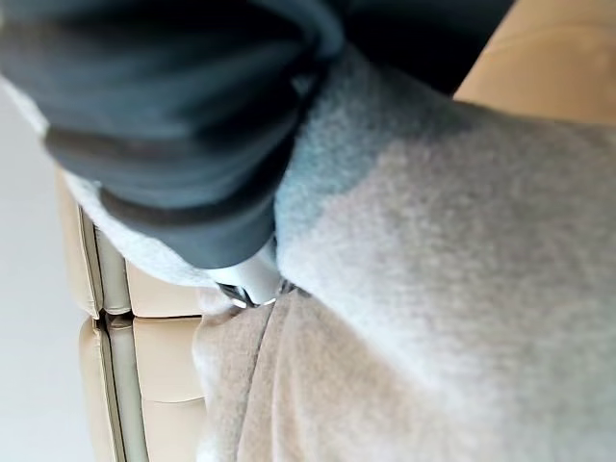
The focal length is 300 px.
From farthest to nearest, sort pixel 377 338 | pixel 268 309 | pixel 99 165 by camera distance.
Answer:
pixel 268 309, pixel 377 338, pixel 99 165

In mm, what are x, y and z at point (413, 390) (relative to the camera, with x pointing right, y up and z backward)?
(31, -37, -79)

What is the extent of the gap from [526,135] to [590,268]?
32mm

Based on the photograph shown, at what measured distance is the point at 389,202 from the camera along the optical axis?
0.073 meters

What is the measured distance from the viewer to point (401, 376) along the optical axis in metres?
0.082

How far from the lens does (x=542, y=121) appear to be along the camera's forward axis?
68mm

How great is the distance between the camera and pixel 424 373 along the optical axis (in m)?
0.076

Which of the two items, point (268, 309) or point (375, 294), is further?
point (268, 309)

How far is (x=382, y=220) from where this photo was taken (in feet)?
0.243

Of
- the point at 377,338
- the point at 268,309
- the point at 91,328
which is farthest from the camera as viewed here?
the point at 91,328

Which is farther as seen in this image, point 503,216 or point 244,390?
point 244,390

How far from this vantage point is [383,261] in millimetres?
76

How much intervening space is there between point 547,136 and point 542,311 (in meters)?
0.039

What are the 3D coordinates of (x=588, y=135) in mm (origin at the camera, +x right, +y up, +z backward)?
(64, 24, -66)

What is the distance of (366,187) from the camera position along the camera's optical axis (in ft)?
0.237

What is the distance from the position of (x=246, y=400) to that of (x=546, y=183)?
101 mm

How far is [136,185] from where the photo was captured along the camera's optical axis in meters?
0.062

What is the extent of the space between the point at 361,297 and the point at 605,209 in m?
0.055

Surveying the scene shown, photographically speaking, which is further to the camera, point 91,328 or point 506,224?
point 91,328

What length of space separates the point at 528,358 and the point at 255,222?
6.9 centimetres

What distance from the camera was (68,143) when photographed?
6.1cm

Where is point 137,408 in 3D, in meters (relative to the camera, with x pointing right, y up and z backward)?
(-0.455, -0.469, -0.883)

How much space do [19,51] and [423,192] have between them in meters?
0.079
